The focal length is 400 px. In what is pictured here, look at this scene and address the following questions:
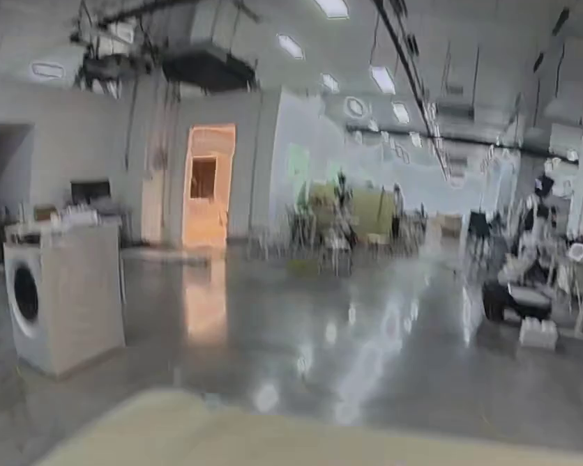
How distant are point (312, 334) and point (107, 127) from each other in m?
6.553

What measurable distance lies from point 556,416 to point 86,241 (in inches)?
111.27

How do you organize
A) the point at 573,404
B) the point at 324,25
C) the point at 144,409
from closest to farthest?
the point at 144,409 → the point at 573,404 → the point at 324,25

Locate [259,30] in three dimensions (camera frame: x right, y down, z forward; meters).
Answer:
(-0.844, -3.983, 7.363)

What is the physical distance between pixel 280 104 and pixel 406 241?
3.348 m

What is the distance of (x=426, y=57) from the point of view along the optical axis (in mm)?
7349

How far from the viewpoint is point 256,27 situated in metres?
7.278

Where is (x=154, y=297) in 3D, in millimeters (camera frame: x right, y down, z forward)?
(-1388, 568, 3868)

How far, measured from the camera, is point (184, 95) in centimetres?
771.2

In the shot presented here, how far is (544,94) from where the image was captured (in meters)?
6.342

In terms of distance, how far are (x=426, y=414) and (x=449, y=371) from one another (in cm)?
63.7

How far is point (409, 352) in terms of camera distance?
8.397ft

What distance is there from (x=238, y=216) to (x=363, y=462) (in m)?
6.738

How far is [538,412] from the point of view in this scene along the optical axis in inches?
64.38

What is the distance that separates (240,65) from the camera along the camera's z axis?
6990 millimetres

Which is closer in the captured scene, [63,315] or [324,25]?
[63,315]

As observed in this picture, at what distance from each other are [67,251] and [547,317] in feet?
12.668

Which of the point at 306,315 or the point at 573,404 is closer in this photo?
the point at 573,404

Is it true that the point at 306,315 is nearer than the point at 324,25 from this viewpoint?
Yes

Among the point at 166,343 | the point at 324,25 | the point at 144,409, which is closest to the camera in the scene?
the point at 144,409

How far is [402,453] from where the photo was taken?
706 mm

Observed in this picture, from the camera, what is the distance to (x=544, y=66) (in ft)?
20.603

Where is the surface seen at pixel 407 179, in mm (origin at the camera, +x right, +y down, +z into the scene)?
(2103, -1062, 7255)
